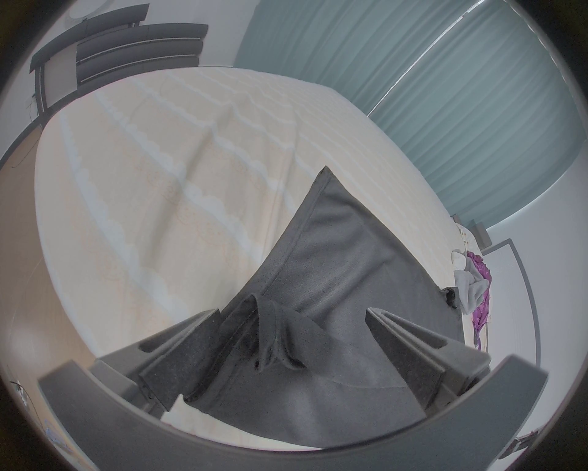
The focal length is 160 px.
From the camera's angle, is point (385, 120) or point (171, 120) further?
point (385, 120)

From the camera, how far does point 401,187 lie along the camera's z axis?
1.397 ft

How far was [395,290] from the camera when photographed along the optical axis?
0.191 meters

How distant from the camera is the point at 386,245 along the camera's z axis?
8.70 inches

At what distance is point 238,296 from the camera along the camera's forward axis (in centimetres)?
11.2

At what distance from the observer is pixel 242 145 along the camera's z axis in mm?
180

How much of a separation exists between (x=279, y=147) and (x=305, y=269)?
0.177m

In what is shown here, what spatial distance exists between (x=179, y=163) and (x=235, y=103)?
7.39 inches

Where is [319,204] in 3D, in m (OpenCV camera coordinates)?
(0.031, -0.038, 0.189)

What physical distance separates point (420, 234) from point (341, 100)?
910mm

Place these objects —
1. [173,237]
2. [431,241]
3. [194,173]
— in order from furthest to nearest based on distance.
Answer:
1. [431,241]
2. [194,173]
3. [173,237]

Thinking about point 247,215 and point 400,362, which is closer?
point 400,362

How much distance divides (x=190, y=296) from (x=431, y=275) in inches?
17.31

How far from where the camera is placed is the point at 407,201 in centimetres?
39.6

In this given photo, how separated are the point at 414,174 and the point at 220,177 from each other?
992mm

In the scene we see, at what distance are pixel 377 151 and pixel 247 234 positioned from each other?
563 mm

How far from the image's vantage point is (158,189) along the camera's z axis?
4.35 inches

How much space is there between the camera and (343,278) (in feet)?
0.515

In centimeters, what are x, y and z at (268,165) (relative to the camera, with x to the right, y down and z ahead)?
(-3.1, -8.6, 18.4)

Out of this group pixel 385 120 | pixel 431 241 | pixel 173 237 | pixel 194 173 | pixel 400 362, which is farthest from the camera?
pixel 385 120

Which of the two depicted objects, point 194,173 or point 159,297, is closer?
point 159,297

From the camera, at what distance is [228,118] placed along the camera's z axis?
19.3 centimetres

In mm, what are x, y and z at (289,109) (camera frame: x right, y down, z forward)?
(-9, -288, 302)
